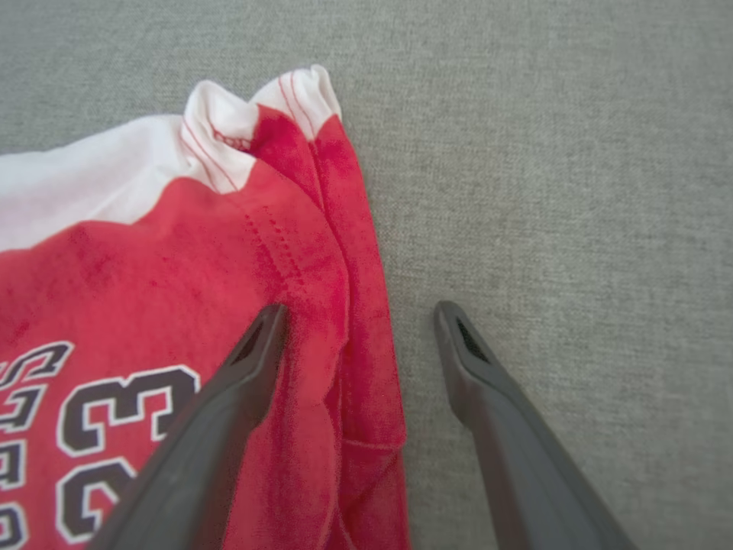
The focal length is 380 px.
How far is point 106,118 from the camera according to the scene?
0.145 metres

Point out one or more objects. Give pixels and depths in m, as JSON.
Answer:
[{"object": "garment", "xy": [114, 305], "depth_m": 0.104}]

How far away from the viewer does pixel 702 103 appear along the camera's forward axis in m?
0.109

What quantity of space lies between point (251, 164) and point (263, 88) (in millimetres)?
29

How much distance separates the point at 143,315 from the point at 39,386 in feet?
0.104

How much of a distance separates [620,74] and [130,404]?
0.171 m

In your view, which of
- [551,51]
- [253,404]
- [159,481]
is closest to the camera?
[159,481]

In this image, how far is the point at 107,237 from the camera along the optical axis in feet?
0.357

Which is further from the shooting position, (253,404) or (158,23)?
(158,23)

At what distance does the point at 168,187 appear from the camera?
11.1 centimetres

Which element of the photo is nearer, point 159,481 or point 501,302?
point 159,481

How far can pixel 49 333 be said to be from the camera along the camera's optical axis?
4.05 inches

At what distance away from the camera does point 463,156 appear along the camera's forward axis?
114mm

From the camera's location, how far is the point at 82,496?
82 mm

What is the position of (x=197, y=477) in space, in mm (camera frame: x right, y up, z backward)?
(-28, -34, -60)

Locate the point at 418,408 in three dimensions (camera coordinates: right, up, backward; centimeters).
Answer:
(1.3, -3.4, -9.3)

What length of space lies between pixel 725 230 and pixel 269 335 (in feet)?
0.404

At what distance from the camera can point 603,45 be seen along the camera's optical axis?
122mm
